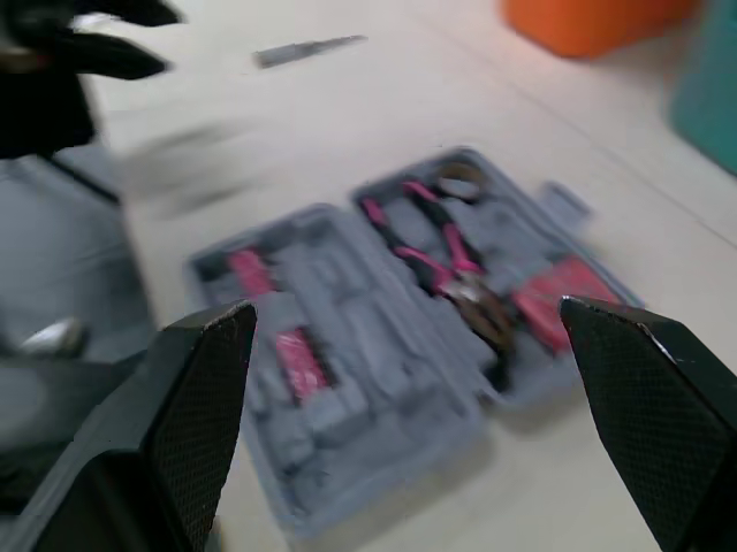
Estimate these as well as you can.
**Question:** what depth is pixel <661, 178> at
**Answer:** Relative to the camera, pixel <661, 178> sits at a depth of 379 millimetres.

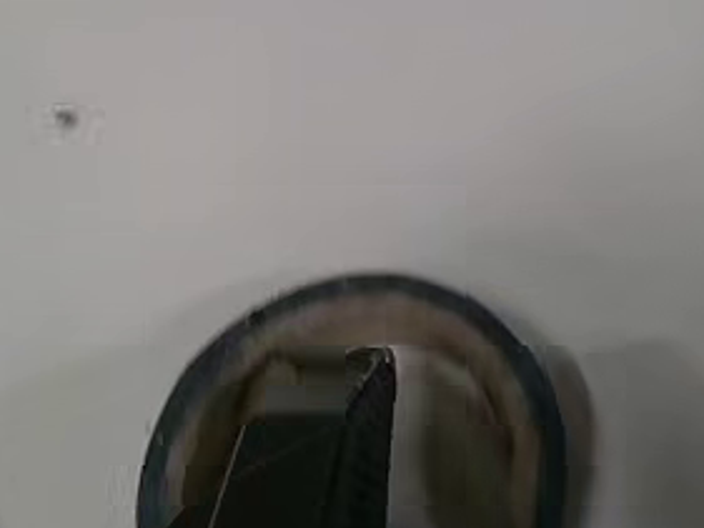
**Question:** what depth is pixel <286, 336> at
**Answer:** Relative to the camera, pixel <286, 336> sits at a depth of 112 millimetres.

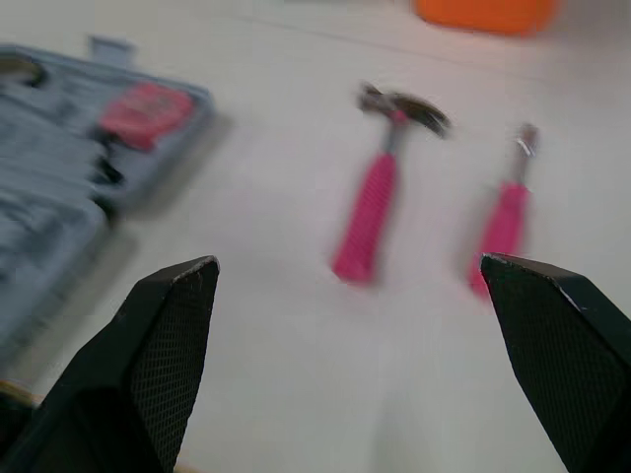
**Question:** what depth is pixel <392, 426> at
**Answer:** Relative to the camera, pixel <392, 426> sits at a depth of 165 millimetres.

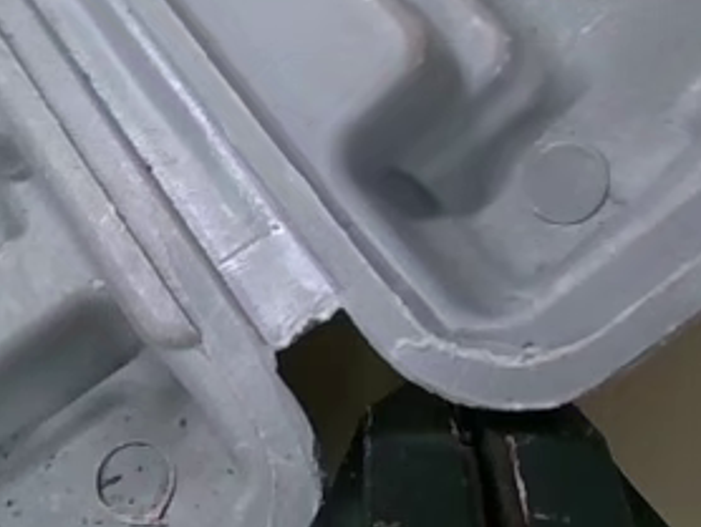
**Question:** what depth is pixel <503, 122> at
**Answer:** Relative to the camera, pixel <503, 122> sits at a depth of 97 millimetres.

